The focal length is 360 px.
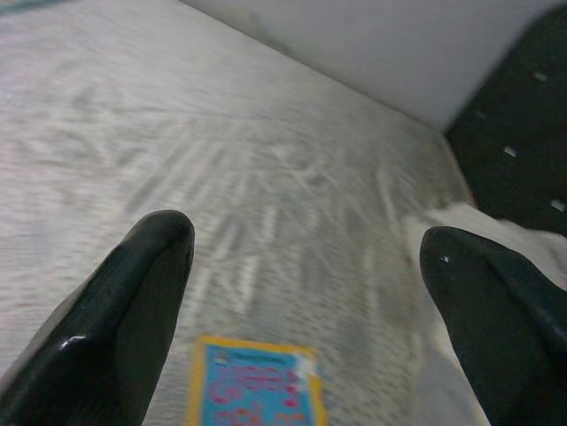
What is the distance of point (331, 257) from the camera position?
0.654m

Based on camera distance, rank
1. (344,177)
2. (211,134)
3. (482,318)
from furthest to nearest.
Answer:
(344,177) → (211,134) → (482,318)

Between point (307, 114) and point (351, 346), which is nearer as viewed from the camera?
point (351, 346)

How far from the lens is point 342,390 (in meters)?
0.478

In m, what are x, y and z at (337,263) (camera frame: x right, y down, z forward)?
(0.085, 0.090, 0.651)

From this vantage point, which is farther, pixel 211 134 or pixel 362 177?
pixel 362 177

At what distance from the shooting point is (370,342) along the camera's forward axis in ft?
1.829

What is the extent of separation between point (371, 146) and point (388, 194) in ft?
0.721

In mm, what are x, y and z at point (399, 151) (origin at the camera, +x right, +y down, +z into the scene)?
(344, -195, 1134)

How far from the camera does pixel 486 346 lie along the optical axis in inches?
2.93

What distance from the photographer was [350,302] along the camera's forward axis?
598 mm

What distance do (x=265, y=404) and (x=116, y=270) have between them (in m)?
0.406

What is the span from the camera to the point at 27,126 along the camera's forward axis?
0.578m

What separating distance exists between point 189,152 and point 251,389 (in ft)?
1.478

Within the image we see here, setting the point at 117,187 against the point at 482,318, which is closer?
the point at 482,318

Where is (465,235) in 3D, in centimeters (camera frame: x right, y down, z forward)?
(4.3, 0.6, 8.9)

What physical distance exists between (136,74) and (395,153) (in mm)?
751

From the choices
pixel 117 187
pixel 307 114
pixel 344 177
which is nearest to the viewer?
pixel 117 187

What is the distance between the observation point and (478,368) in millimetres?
78

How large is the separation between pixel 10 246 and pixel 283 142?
1.930 feet

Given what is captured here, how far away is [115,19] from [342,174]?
2.460 feet

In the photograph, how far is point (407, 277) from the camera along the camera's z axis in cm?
71.2

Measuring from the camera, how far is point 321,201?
0.765 m
